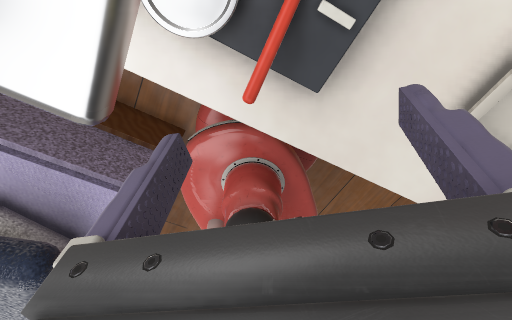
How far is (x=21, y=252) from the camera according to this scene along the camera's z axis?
0.717 metres

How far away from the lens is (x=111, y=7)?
0.197ft

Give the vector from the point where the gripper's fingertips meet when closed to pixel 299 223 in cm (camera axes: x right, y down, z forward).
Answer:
(-0.5, 3.1, -8.6)

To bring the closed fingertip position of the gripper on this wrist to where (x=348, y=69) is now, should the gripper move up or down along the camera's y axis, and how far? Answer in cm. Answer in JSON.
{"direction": "up", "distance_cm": 6.8}

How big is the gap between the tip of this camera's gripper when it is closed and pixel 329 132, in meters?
0.170

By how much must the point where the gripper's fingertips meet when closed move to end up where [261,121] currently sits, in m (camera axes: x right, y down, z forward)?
(-0.009, -0.024, 0.151)

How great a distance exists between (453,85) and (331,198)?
1.176 metres

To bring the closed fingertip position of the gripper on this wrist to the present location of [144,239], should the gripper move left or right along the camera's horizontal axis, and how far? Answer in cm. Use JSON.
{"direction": "left", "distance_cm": 4.3}

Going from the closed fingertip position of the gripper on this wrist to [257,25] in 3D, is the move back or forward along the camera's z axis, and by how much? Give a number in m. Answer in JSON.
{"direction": "forward", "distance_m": 0.075}

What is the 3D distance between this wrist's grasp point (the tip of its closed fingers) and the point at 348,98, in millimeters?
161

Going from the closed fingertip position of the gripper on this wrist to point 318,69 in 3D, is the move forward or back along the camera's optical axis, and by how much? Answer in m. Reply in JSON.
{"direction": "forward", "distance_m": 0.094}

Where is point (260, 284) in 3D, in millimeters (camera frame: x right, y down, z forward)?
(1, 24, 55)

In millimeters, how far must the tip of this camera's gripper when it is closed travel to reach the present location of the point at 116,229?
90

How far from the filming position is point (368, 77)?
274mm

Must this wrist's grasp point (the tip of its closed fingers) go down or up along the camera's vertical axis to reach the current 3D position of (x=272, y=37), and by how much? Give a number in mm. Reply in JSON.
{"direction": "up", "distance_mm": 70}

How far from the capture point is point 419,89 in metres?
0.125

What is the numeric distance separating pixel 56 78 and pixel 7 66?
11 millimetres

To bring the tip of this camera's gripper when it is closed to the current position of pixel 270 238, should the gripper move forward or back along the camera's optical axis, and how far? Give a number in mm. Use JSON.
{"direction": "back", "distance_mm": 87}

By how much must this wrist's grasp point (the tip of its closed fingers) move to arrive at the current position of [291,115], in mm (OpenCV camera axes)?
(22, -29, 147)

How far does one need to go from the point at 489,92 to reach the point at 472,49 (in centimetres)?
4.2
